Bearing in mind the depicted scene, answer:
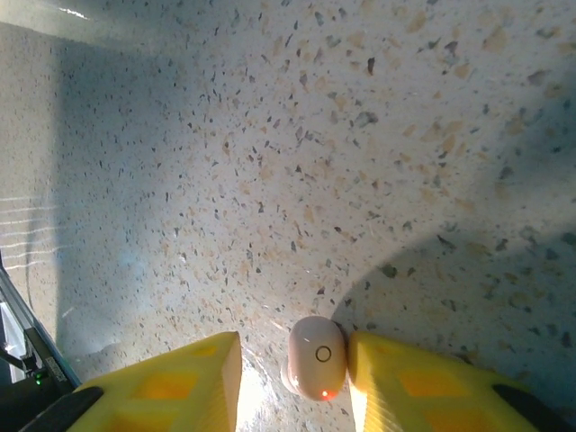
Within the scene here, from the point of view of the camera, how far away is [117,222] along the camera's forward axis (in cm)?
19.3

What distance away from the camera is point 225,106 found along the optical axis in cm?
11.8

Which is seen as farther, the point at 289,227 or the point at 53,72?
the point at 53,72

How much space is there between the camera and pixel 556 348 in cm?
6.4

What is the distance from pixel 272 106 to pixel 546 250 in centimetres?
7.6

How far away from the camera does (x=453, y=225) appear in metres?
0.073

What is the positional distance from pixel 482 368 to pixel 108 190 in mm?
193

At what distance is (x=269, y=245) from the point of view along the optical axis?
0.112 m

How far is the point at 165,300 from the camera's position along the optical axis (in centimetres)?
16.7

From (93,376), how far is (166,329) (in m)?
0.150

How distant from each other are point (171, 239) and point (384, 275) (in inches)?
4.03

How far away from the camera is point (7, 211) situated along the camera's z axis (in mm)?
409

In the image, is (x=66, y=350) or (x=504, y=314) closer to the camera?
(x=504, y=314)

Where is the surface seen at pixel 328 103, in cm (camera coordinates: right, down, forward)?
(1.0, -3.0, 9.0)

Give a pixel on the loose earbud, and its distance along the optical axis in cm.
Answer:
[317,355], 9.2 cm

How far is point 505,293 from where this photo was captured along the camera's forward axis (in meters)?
0.069

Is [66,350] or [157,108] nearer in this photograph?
[157,108]

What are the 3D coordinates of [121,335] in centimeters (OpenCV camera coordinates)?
(-10.3, 7.1, 21.4)
